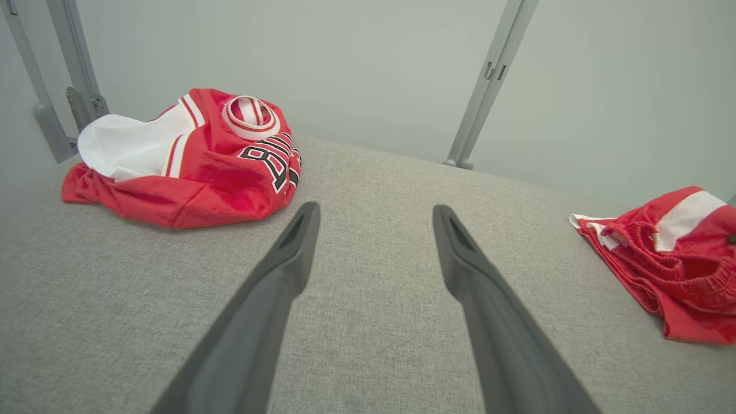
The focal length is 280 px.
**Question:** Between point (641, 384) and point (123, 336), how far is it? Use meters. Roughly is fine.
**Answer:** It comes to 0.36 meters.

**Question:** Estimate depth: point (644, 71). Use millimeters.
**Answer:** 627 millimeters from the camera.

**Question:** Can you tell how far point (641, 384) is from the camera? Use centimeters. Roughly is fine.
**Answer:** Somewhere near 20 centimeters.

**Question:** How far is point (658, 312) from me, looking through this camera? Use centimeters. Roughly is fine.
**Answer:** Its depth is about 25 centimeters.

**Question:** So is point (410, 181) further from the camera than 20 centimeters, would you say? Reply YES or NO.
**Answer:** YES.

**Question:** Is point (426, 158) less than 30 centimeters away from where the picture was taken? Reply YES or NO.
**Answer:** NO.

